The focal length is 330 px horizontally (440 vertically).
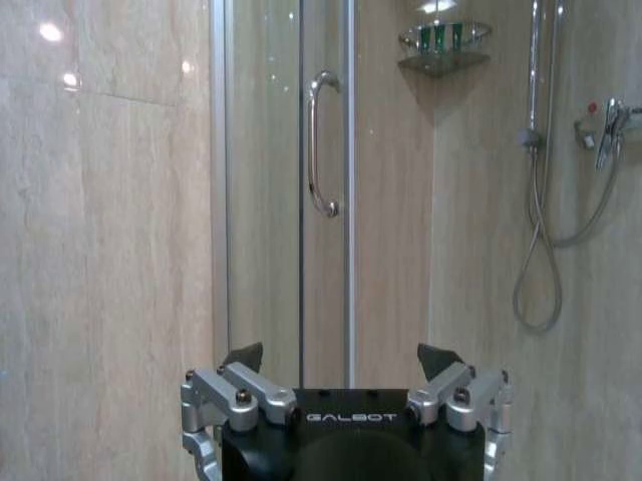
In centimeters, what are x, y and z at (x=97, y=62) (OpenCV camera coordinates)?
(-45.2, -28.0, 65.0)

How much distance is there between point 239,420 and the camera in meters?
0.123

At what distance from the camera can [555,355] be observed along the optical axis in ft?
3.102

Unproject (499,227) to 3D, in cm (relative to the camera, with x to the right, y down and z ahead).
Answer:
(57.3, -4.9, 105.6)

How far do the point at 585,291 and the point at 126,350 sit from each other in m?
1.157

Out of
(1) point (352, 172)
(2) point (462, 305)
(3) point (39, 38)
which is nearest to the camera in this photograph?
(1) point (352, 172)

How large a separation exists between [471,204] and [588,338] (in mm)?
435

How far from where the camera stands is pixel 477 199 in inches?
43.47

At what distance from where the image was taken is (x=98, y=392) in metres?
0.680

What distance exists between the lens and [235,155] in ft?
2.525

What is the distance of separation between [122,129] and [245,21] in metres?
0.332

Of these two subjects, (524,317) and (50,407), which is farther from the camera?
(524,317)

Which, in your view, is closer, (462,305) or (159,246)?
(159,246)

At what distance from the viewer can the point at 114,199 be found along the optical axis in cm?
67.7

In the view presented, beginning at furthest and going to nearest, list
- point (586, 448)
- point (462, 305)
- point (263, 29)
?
1. point (462, 305)
2. point (586, 448)
3. point (263, 29)

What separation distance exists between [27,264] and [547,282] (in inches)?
49.78

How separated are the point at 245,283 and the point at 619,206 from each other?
93.9 centimetres

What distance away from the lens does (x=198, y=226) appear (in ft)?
2.518

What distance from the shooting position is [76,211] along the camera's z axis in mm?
645

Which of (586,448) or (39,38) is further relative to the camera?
(586,448)

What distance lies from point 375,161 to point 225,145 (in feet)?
1.618

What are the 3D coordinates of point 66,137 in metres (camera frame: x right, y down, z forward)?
(-0.499, -0.161, 0.631)

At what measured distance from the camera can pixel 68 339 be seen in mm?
649
